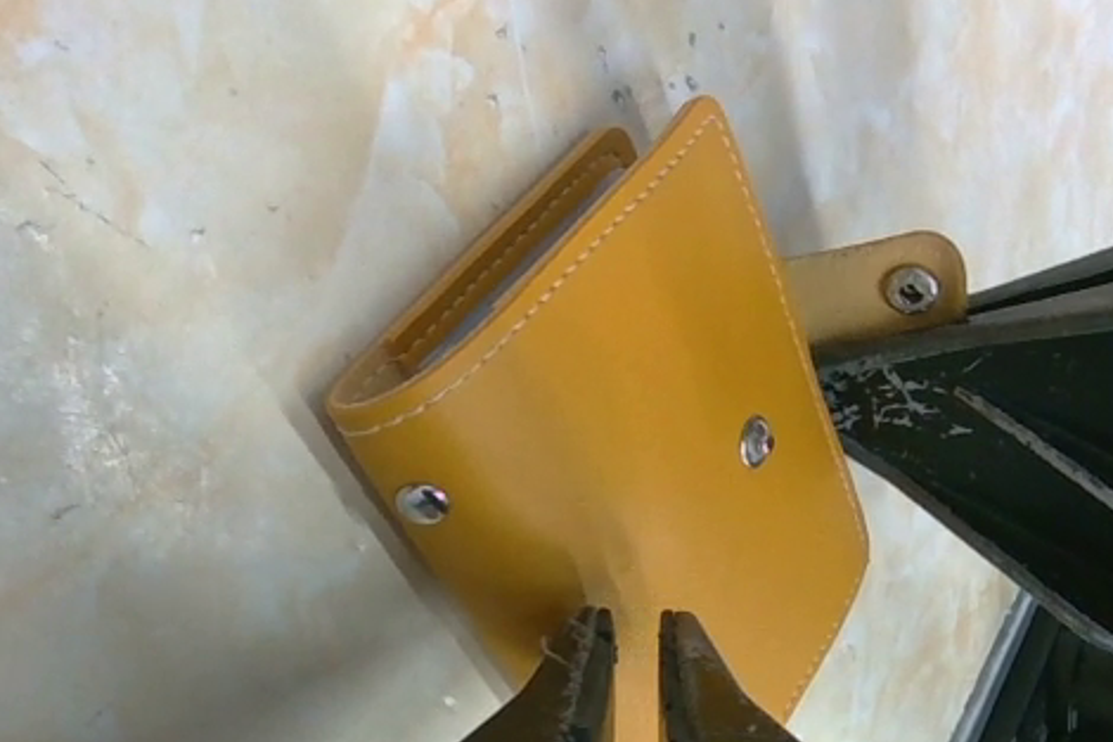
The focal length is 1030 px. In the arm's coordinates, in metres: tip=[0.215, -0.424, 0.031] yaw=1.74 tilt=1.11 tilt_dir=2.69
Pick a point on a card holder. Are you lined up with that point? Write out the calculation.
Card holder: pixel (583, 425)
Spot straight below the gripper: (530, 619)
Gap right in the picture ≈ -0.007 m (measured in the arm's xy plane; from this camera angle, the point appears right of the landing spot)
Gap up in the picture ≈ 0.030 m
Picture right, in the arm's axes = (cos(yaw), sin(yaw)) = (cos(1.74), sin(1.74)) = (-0.168, 0.986)
Picture up, in the arm's axes = (-sin(yaw), cos(yaw)) = (-0.986, -0.168)
Move = gap right × picture right + gap up × picture up = -0.007 × (-0.168, 0.986) + 0.030 × (-0.986, -0.168) = (-0.028, -0.012) m
New position = tip + move = (0.215, -0.424) + (-0.028, -0.012) = (0.187, -0.436) m
Distance to move = √((-0.028)² + (-0.012)²) = 0.030 m
Lined up (within 0.02 m)? 0.030 ≥ 0.02, so no
